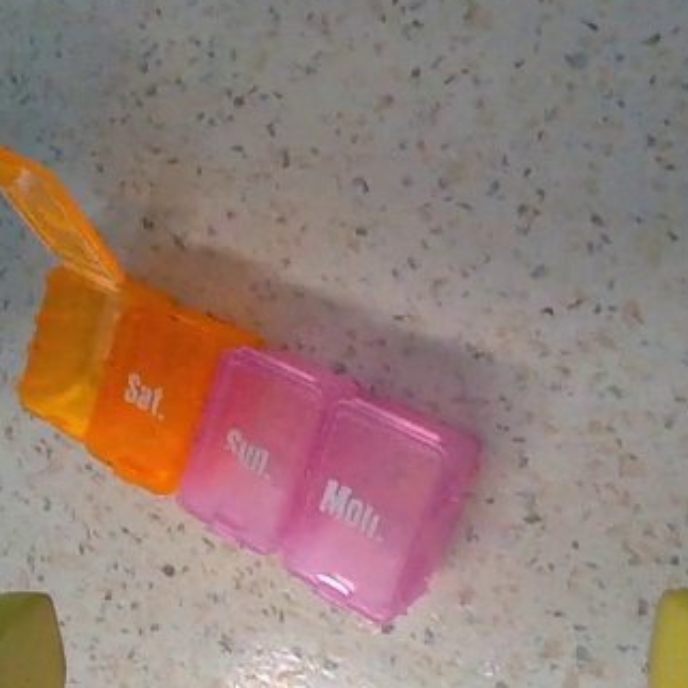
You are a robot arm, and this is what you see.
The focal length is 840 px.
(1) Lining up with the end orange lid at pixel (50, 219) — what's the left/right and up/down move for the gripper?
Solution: left 0.066 m, up 0.012 m
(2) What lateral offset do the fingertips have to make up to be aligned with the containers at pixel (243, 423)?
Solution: left 0.023 m
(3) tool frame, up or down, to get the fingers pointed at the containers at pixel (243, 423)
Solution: down
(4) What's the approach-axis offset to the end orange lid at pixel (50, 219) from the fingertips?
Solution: approx. 0.106 m
